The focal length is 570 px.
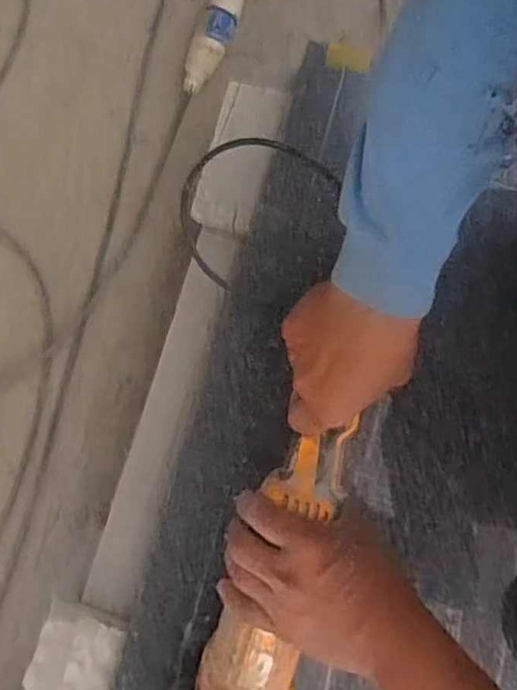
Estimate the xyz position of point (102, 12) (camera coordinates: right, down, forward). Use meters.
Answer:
(-0.242, -0.522, 0.776)

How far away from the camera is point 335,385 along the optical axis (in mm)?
399

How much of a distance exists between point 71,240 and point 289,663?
21.22 inches

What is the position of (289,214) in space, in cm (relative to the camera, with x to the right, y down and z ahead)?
(3.3, -14.4, 56.6)

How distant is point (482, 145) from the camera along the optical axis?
29.0 centimetres

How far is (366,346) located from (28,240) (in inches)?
22.42

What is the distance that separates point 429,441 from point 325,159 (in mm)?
298

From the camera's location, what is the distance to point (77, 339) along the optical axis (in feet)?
2.515

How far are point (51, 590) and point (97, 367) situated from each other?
9.86 inches

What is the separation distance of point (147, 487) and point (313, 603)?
255mm

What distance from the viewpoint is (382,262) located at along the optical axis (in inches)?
12.96

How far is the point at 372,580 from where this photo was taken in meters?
0.423

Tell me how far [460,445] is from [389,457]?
7.2 cm

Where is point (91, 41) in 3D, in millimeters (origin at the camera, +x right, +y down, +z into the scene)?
(-257, -474, 778)

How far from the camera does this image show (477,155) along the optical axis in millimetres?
293

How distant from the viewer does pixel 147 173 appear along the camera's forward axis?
755 millimetres

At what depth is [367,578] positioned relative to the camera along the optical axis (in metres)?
0.423

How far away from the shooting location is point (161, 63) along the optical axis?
75.9 centimetres
